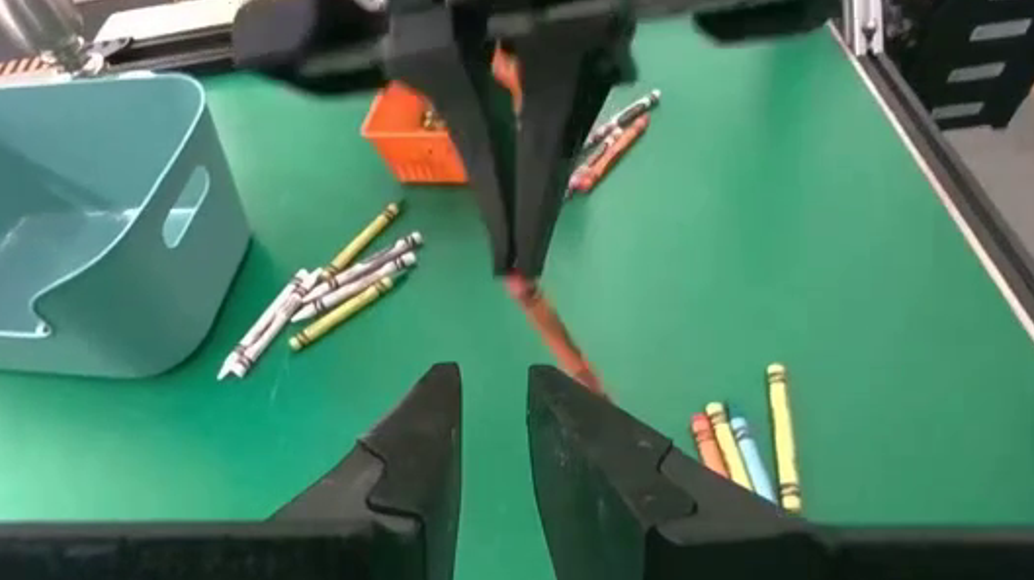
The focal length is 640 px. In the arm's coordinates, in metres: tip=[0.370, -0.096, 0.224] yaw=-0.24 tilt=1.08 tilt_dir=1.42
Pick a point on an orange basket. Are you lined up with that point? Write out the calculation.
Orange basket: at (417, 149)
Where the gripper would land, going straight down: below the picture
Offset right in the picture ≈ -0.055 m
Offset up in the picture ≈ 0.312 m
Picture right, in the arm's axes = (cos(yaw), sin(yaw)) = (cos(-0.24), sin(-0.24)) = (0.971, -0.238)
Picture up, in the arm's axes = (-sin(yaw), cos(yaw)) = (0.238, 0.971)
Move = offset right × picture right + offset up × picture up = -0.055 × (0.971, -0.238) + 0.312 × (0.238, 0.971) = (0.021, 0.316) m
Target = tip + move = (0.370, -0.096) + (0.021, 0.316) = (0.391, 0.220) m
Distance to move = √(0.021² + 0.316²) = 0.317 m
Lined up (within 0.02 m)? 0.317 ≥ 0.02, so no
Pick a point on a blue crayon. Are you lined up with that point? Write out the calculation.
Blue crayon: at (755, 467)
Where the gripper would land, going straight down: below the picture
Offset right in the picture ≈ 0.111 m
Offset up in the picture ≈ 0.077 m
Picture right, in the arm's axes = (cos(yaw), sin(yaw)) = (cos(-0.24), sin(-0.24)) = (0.971, -0.238)
Picture up, in the arm's axes = (-sin(yaw), cos(yaw)) = (0.238, 0.971)
Move = offset right × picture right + offset up × picture up = 0.111 × (0.971, -0.238) + 0.077 × (0.238, 0.971) = (0.126, 0.048) m
Target = tip + move = (0.370, -0.096) + (0.126, 0.048) = (0.496, -0.048) m
Distance to move = √(0.126² + 0.048²) = 0.135 m
Lined up (within 0.02 m)? 0.135 ≥ 0.02, so no
